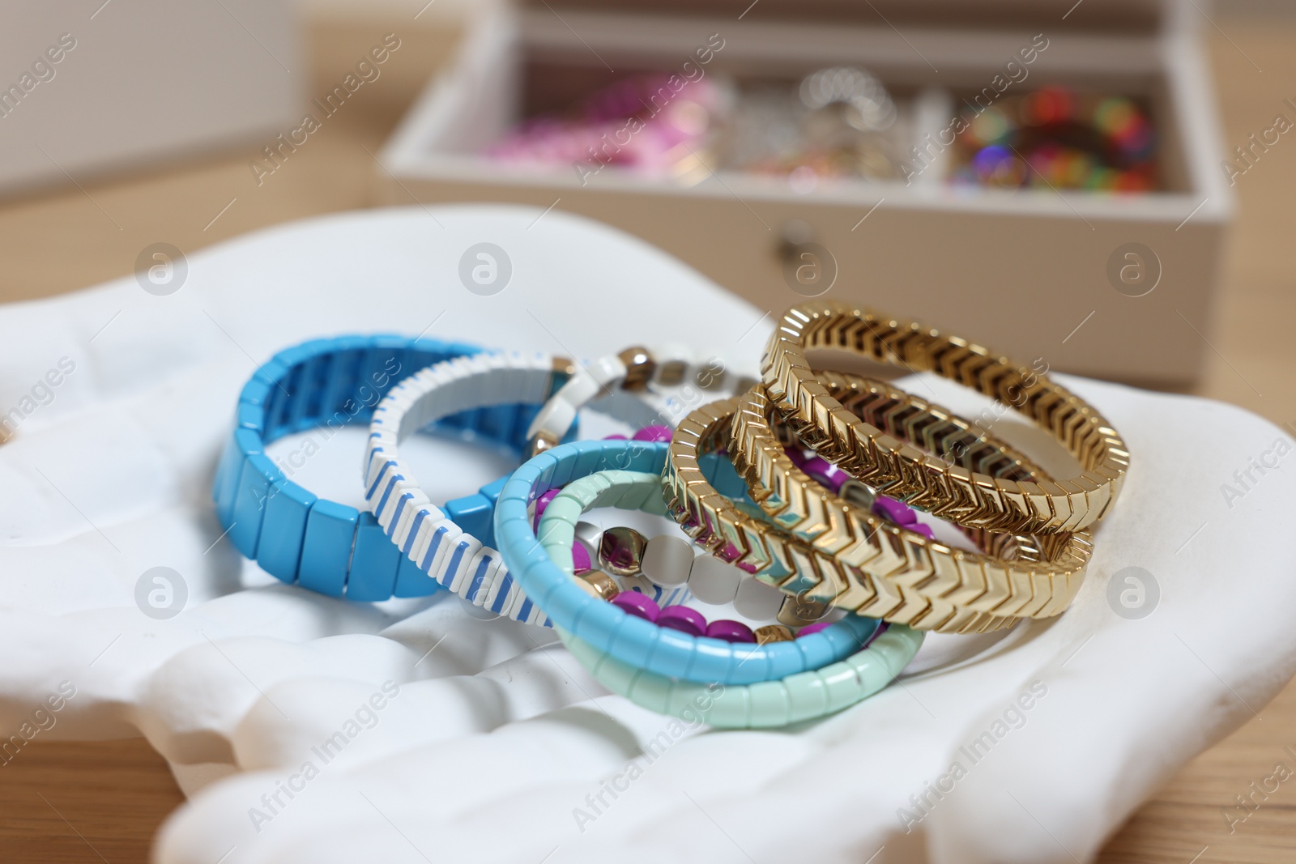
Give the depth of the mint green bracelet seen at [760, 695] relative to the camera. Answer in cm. 26.4 centimeters
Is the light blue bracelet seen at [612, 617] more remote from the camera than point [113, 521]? No
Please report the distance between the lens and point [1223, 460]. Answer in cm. 30.2 centimeters
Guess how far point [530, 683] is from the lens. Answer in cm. 28.5 centimeters
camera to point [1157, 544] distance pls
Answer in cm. 29.1 centimeters
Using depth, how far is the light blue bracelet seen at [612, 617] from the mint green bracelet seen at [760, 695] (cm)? 2.6 centimeters
